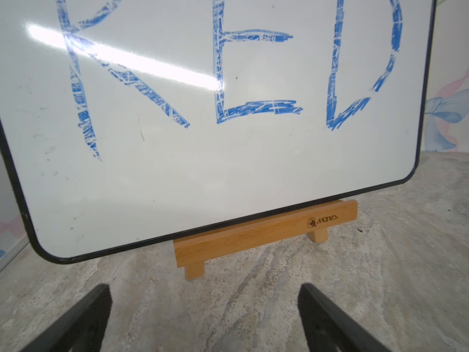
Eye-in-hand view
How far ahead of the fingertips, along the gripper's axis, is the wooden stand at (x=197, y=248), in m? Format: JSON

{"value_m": 0.062}

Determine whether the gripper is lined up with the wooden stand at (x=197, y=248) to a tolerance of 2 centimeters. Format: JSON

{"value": false}

